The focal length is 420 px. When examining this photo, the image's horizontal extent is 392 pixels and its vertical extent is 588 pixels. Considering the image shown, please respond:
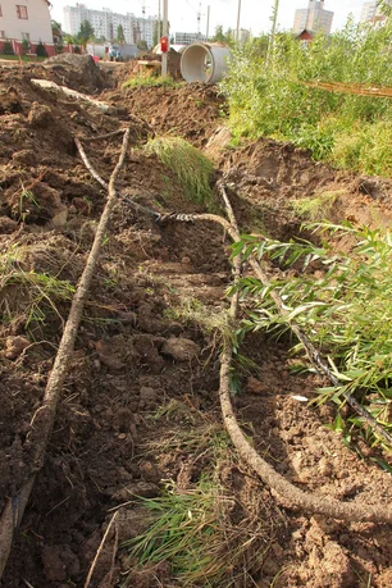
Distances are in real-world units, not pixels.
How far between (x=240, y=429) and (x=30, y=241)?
166 centimetres

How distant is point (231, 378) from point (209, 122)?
741 cm

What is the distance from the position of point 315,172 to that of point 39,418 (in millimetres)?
4767

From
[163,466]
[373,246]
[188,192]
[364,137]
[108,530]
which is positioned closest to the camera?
[108,530]

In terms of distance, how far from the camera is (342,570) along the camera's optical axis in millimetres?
1379

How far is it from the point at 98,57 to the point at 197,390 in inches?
1417

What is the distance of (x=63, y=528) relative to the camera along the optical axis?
1.49m

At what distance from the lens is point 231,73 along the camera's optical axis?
826 cm

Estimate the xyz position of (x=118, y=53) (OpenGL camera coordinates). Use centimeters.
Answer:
(-562, 1744, -3117)

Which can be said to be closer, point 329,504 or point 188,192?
point 329,504

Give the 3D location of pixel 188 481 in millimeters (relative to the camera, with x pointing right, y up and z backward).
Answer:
(-28, -756, -1648)

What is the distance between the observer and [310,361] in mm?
2193

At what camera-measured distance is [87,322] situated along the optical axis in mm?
2212

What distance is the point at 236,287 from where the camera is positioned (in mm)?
2443

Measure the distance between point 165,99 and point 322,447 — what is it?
999 centimetres

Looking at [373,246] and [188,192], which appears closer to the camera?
[373,246]

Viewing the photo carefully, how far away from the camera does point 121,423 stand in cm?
185

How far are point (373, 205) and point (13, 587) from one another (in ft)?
14.4

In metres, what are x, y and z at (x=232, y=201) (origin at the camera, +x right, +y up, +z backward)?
(0.39, 0.97, -4.44)

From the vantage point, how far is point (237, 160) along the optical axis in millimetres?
6083

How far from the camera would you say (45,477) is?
1.50 metres

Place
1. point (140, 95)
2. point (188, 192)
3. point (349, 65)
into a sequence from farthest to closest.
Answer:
point (140, 95) > point (349, 65) > point (188, 192)

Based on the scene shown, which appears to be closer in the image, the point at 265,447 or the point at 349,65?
the point at 265,447
